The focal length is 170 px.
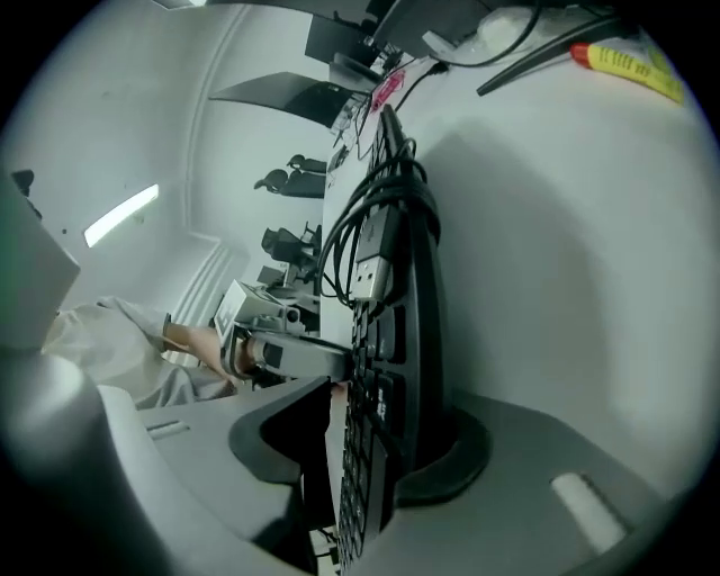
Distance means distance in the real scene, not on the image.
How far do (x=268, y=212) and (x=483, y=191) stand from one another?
294.0 centimetres

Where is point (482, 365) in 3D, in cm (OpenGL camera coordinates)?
(6.6, -3.9, -7.6)

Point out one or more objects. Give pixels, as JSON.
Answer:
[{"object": "coiled black cable", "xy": [377, 214]}]

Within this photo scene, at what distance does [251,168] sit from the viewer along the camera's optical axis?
6.111 ft

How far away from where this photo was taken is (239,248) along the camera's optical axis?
2623 mm

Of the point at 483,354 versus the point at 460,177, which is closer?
the point at 483,354

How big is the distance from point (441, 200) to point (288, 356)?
18.5 cm

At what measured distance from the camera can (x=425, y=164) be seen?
14.8cm

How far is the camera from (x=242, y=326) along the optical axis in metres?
0.15

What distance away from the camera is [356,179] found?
36.9 centimetres

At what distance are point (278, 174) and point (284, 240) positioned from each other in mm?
1006

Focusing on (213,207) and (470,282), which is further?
(213,207)

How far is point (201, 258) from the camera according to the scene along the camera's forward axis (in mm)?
2076

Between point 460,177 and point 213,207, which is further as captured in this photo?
point 213,207

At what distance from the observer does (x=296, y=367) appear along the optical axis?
13.3 cm

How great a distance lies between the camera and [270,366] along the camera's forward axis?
0.14 metres

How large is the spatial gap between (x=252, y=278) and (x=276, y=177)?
225.3 centimetres

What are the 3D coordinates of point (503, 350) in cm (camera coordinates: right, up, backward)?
(7.1, -2.8, -6.7)
